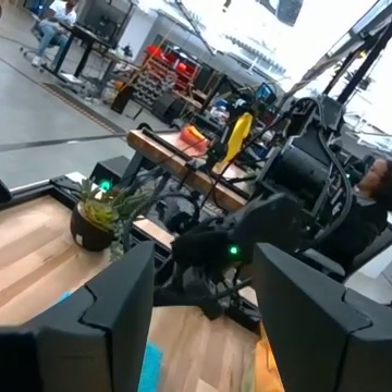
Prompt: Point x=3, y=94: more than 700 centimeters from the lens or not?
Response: No.

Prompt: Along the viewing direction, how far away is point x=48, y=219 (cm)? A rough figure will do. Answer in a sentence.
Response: In this image, the depth of point x=48, y=219 is roughly 62 centimeters.

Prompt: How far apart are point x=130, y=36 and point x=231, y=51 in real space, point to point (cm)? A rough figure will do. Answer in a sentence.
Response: A string stretched from point x=130, y=36 to point x=231, y=51 would measure 153 centimeters.

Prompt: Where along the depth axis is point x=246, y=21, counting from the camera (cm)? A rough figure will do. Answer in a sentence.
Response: The z-distance from the camera to point x=246, y=21 is 488 centimeters.

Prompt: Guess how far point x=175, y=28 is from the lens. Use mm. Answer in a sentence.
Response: From where the picture was taken, point x=175, y=28 is about 5110 millimeters away.

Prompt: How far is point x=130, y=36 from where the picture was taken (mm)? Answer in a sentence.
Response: In camera coordinates, point x=130, y=36 has a depth of 5218 millimeters.

